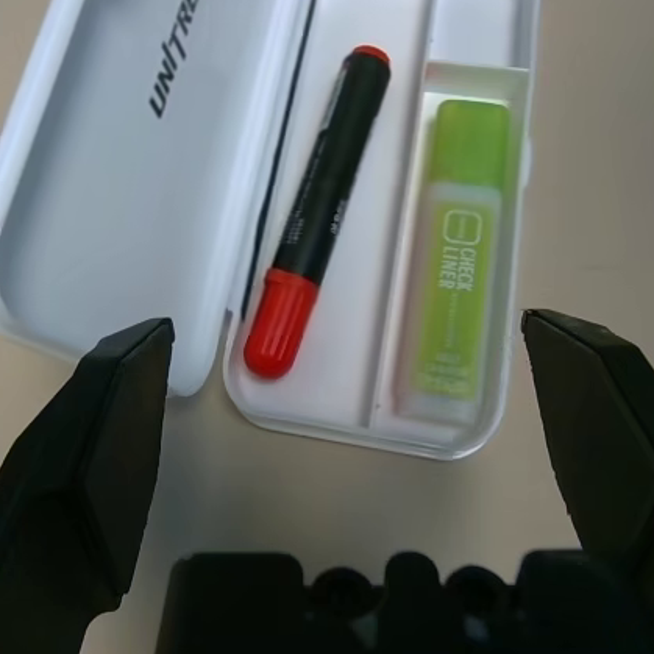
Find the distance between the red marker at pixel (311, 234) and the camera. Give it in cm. I'd say 19.5 cm.
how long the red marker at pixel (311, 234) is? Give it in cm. Maybe 11.9 cm.
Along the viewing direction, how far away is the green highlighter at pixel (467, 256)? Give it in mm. Maybe 200 mm.
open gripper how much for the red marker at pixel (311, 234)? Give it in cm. Something like 1.6 cm.
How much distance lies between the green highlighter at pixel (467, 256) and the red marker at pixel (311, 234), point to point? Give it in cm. It comes to 5.1 cm.
